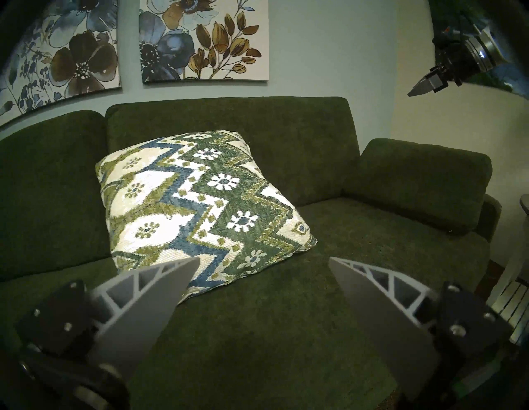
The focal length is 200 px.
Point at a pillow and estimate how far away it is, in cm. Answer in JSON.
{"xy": [186, 195], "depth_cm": 34.9}
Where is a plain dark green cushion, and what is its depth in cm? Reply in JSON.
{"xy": [434, 184], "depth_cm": 54.0}
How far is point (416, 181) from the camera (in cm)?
58.6
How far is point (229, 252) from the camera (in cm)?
34.9
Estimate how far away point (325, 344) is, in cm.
28.9
